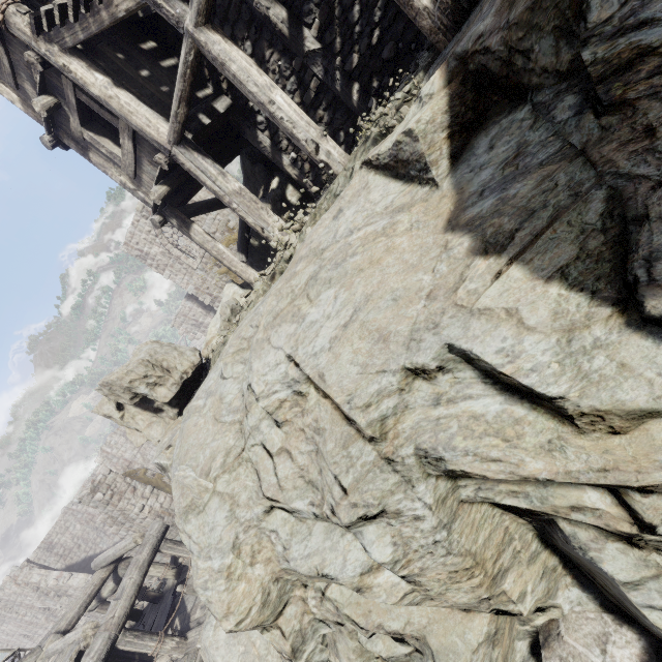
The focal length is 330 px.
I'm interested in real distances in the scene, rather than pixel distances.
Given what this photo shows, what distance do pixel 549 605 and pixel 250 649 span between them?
7246 millimetres

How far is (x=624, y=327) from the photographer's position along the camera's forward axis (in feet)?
7.14

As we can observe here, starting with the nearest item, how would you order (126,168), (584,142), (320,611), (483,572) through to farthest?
(584,142), (483,572), (320,611), (126,168)

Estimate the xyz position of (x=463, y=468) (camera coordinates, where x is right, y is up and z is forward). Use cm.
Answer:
(106, -109, 264)

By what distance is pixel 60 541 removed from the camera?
28.0 metres

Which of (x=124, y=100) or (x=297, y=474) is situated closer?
(x=297, y=474)

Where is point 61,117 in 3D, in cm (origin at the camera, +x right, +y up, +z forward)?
(-616, 488, 756)

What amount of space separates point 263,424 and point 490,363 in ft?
10.7

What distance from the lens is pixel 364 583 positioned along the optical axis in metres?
3.63

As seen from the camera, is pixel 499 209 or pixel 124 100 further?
pixel 124 100

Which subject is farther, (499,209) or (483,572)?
(483,572)

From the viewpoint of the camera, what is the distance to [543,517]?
9.59ft

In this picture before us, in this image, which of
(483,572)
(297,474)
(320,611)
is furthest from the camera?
(320,611)

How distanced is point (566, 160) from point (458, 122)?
1.20m

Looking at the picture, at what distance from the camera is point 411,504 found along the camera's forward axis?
3.03 metres

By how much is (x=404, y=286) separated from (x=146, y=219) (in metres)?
21.7

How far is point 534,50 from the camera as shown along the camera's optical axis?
2.62 m

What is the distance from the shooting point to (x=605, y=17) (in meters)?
2.05

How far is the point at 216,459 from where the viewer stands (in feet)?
17.2

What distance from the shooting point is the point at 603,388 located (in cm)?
201

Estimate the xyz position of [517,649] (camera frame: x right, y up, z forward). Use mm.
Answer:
(1976, -3367, 3504)

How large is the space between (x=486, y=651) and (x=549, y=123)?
5.02 m

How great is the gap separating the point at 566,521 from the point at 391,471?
1.45 m
